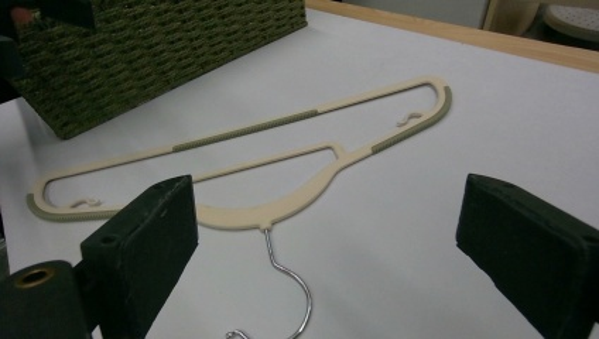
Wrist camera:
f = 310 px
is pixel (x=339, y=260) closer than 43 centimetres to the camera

yes

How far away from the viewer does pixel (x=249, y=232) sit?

22.2 centimetres

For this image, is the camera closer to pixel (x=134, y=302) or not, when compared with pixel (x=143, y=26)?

yes

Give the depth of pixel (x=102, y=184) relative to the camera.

28.1 centimetres

